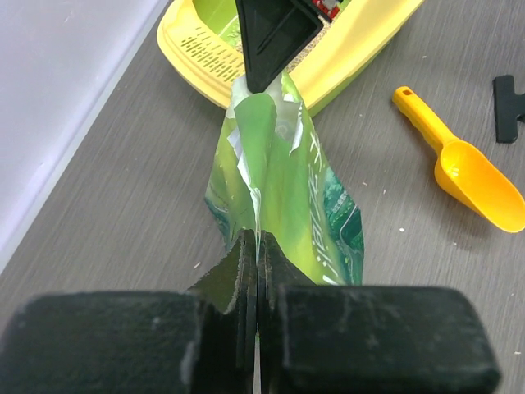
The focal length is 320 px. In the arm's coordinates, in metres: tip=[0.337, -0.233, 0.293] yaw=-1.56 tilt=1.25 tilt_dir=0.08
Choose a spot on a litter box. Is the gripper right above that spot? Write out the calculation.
Litter box: pixel (198, 33)
Spot straight below the gripper: (302, 290)
Error right in the image ~ -0.119 m
Error up in the image ~ 0.335 m
Image right, in the arm's axes = (cos(yaw), sin(yaw)) = (cos(-1.56), sin(-1.56)) = (0.011, -1.000)
Image up, in the arm's axes = (-sin(yaw), cos(yaw)) = (1.000, 0.011)
Move = error right * image right + error up * image up = -0.119 * (0.011, -1.000) + 0.335 * (1.000, 0.011) = (0.334, 0.123) m
Target = tip + move = (0.337, -0.233) + (0.334, 0.123) = (0.671, -0.110) m
Length of the move = sqrt(0.334**2 + 0.123**2) = 0.356 m
Lined up (within 0.02 m)? 0.356 >= 0.02, so no
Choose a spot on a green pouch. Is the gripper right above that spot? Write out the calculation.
Green pouch: pixel (274, 184)
Spot straight below the gripper: (302, 290)
Error right in the image ~ 0.006 m (as if seen from straight overhead; perspective puts the point's pixel left of the landing spot)
Error up in the image ~ 0.036 m
Image right, in the arm's axes = (cos(yaw), sin(yaw)) = (cos(-1.56), sin(-1.56)) = (0.011, -1.000)
Image up, in the arm's axes = (-sin(yaw), cos(yaw)) = (1.000, 0.011)
Move = error right * image right + error up * image up = 0.006 * (0.011, -1.000) + 0.036 * (1.000, 0.011) = (0.036, -0.006) m
Target = tip + move = (0.337, -0.233) + (0.036, -0.006) = (0.373, -0.239) m
Length of the move = sqrt(0.036**2 + (-0.006)**2) = 0.036 m
Lined up (within 0.02 m)? 0.036 >= 0.02, so no
